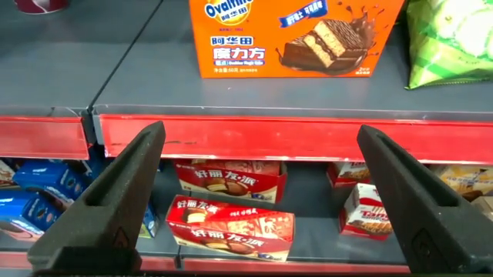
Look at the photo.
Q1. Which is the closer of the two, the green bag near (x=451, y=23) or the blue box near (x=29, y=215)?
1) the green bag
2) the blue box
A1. 1

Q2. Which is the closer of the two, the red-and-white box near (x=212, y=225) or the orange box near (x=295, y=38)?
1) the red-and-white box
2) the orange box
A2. 2

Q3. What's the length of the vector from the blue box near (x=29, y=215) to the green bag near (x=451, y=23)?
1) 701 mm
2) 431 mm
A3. 1

